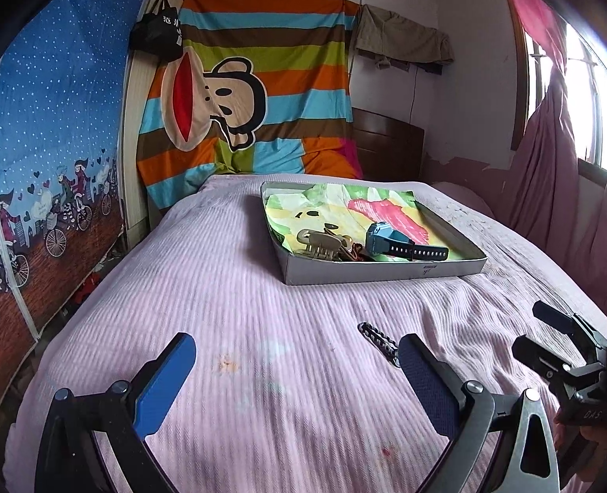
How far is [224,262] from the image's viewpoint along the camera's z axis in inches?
8.78

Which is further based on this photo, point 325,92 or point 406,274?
point 325,92

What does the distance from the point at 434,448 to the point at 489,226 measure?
566mm

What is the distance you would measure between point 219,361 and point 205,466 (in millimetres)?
70

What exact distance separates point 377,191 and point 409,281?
0.880 ft

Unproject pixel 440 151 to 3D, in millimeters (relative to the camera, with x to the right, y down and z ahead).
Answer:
(1035, -742, 1534)

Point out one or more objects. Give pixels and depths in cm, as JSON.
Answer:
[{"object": "bed", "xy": [230, 292], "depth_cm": 19.0}]

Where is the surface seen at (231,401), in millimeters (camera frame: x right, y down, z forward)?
(-41, 88, 114)

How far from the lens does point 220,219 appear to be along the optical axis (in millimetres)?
313

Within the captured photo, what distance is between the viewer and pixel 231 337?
0.154m

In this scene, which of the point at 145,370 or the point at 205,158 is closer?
the point at 145,370

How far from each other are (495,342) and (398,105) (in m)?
1.889

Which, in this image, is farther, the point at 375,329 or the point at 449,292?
the point at 449,292

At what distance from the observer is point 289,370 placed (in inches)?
5.75

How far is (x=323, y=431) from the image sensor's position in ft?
0.365

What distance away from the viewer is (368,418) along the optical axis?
0.396 ft

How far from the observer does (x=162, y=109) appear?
3.394 ft

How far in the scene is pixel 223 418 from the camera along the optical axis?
103 mm
